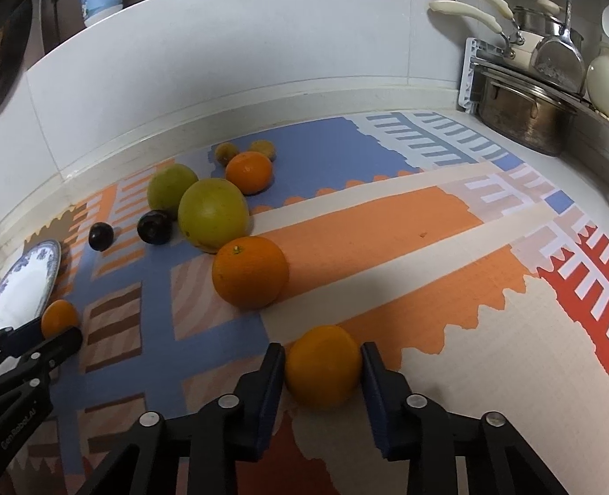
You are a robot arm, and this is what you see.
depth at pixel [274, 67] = 31.9 centimeters
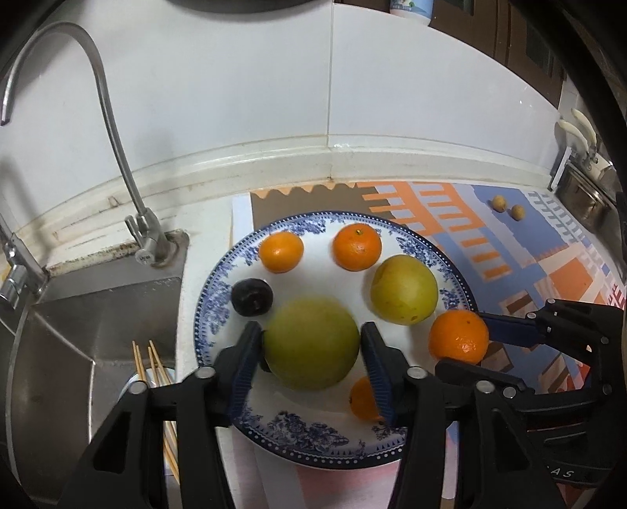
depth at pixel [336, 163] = 29.3 centimeters
